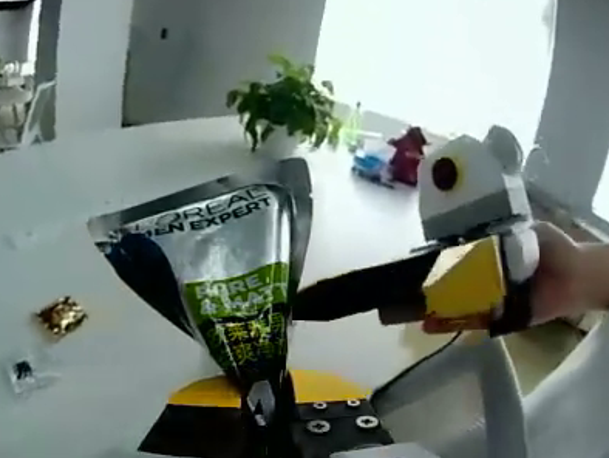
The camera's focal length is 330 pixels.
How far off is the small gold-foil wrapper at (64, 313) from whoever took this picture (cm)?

Looks like 33.7cm.

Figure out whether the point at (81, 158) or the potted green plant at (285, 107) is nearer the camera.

I'd say the point at (81, 158).

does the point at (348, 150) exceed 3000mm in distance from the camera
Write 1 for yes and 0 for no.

0

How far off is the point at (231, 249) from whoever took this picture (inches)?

Roughly 3.9in.

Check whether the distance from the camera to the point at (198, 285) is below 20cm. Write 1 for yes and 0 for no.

1

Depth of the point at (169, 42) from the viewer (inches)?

110.5in, roughly.

